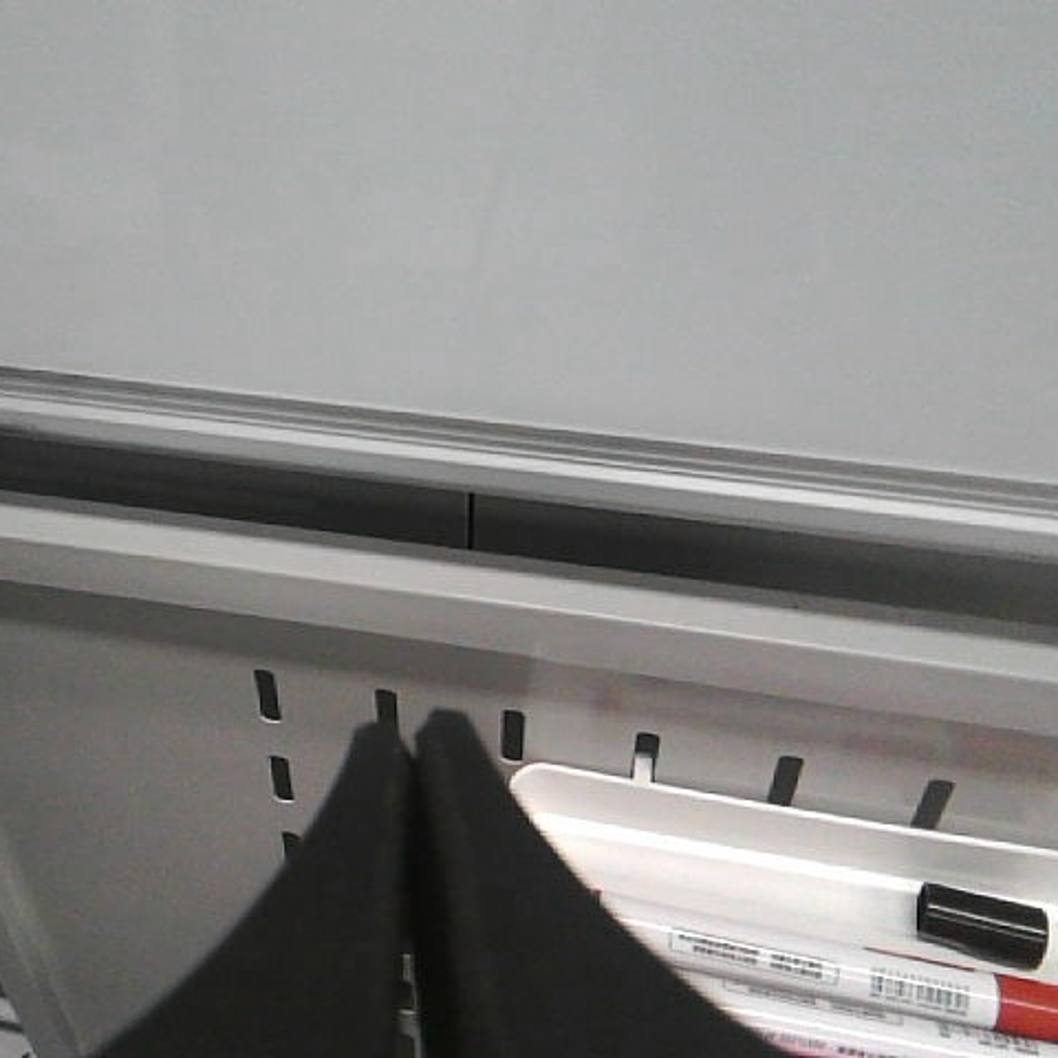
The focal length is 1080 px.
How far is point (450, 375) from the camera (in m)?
0.27
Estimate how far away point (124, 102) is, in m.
0.24
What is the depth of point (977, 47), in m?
0.20
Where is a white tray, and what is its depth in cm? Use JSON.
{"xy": [699, 829], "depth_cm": 34.6}
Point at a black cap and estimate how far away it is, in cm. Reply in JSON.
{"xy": [981, 922], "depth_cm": 31.6}
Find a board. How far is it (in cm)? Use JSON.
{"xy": [435, 201], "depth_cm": 24.3}
